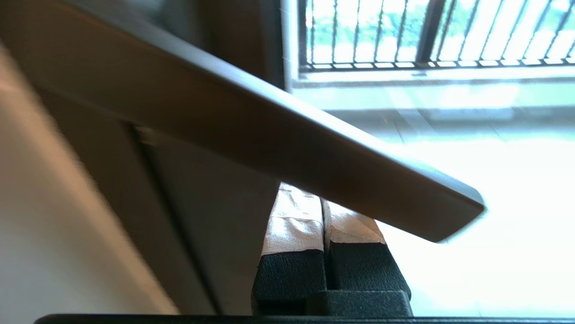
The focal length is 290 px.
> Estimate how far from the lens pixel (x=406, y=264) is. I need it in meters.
Looks like 1.195m.
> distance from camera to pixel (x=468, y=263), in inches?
Depth: 47.0in.
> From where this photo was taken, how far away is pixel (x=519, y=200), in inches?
Depth: 55.7in.
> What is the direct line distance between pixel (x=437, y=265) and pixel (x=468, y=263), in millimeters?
Just about 127mm.
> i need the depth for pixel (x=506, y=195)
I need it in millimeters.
1444mm, roughly.
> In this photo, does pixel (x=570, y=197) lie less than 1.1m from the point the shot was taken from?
No.
